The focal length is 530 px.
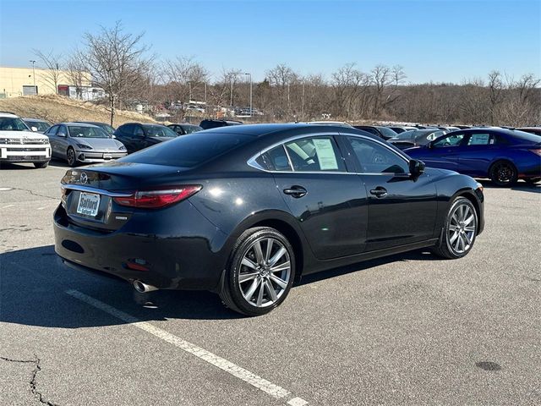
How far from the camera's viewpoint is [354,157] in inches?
207

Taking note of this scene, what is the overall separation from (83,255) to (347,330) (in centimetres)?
219

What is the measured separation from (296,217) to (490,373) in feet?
6.27

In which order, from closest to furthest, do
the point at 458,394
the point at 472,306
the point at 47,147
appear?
the point at 458,394 < the point at 472,306 < the point at 47,147

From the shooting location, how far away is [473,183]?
6535 millimetres

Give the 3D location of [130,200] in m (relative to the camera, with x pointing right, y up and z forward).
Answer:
(-1.05, 0.02, 3.97)

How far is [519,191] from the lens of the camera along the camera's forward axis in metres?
12.8

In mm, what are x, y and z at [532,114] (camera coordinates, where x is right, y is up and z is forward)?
(24613, 8310, 49562)

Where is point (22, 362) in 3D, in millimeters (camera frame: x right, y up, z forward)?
(-1653, -1062, 3510)

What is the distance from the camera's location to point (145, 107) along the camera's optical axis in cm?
5225

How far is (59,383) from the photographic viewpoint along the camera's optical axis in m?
3.24

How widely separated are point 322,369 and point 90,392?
145cm

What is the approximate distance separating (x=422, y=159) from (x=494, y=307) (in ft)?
35.4

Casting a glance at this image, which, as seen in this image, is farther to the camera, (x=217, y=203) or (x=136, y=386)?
(x=217, y=203)

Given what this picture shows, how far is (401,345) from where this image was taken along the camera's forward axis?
152 inches

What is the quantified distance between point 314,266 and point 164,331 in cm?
147

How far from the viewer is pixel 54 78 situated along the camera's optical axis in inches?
1998

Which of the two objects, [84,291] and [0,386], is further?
[84,291]

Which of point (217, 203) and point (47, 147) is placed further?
point (47, 147)

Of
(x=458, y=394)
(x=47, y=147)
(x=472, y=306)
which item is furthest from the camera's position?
(x=47, y=147)

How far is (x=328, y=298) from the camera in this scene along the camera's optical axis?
4.86m

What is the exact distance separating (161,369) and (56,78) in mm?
53527

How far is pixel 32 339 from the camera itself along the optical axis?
3863mm
